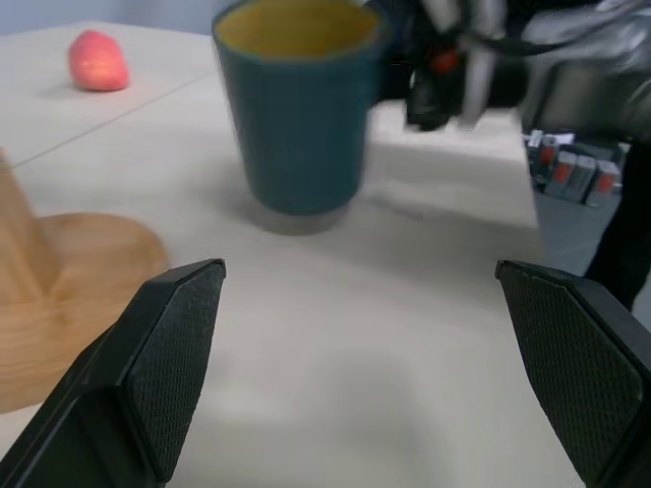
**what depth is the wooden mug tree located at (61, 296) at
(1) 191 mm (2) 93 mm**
1

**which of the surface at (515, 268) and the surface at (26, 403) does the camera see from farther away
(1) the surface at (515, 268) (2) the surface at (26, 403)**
2

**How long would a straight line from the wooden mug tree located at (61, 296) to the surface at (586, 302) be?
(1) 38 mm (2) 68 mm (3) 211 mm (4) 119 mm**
3

